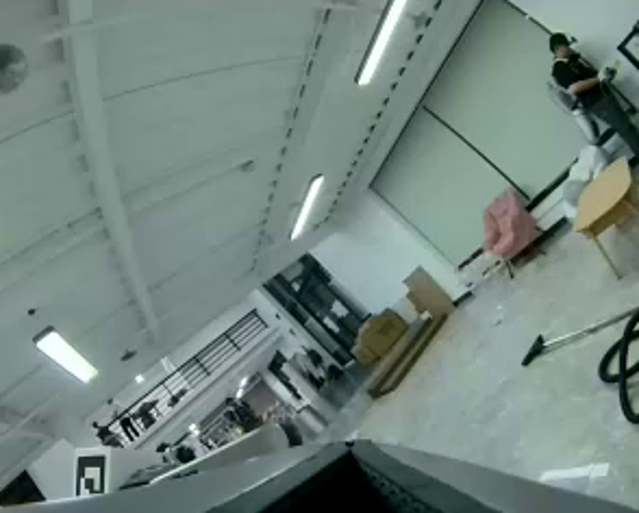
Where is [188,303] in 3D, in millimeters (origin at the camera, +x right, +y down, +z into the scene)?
(-1734, 595, 4177)

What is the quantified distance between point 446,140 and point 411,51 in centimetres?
127.8

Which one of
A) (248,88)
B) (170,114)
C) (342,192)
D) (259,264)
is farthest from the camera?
(342,192)

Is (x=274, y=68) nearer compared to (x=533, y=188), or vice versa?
(x=274, y=68)

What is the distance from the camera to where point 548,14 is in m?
2.57

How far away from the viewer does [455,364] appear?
10.286 feet

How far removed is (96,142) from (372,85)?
319.7 cm

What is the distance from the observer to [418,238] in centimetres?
522.4

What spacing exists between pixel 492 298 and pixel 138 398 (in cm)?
557.5

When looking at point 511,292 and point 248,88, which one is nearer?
point 248,88

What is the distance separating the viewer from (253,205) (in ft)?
12.46

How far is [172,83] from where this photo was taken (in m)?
1.91

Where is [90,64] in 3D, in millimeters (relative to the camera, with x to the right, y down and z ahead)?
(-1048, -887, 1253)

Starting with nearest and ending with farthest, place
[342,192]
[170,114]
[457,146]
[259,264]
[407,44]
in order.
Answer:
[170,114] < [407,44] < [457,146] < [259,264] < [342,192]

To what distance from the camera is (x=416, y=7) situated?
306.2 cm

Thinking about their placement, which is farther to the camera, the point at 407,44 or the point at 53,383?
the point at 407,44

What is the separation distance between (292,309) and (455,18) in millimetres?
5161

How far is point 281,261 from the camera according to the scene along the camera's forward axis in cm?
533.9

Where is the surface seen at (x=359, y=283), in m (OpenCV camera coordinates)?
(0.826, 0.556, 6.708)

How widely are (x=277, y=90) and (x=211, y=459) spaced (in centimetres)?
294.3

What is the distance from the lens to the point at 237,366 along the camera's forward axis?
5.43m

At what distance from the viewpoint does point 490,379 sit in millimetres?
2230

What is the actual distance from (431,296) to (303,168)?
3125 mm
